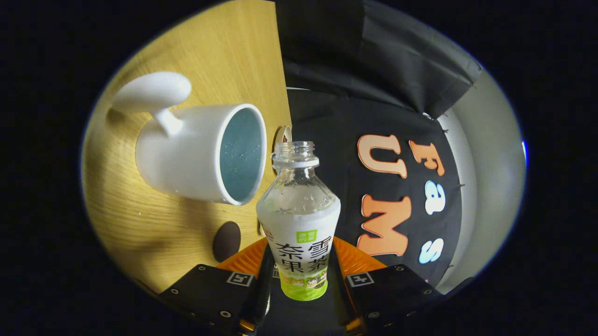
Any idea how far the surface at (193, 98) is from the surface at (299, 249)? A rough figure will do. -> Around 17cm
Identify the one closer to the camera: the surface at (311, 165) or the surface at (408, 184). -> The surface at (311, 165)
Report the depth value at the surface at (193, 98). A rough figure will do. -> Around 10cm
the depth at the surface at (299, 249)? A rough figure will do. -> Around 9cm
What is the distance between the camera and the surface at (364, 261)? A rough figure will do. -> Around 9cm
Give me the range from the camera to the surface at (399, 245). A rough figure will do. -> Around 56cm
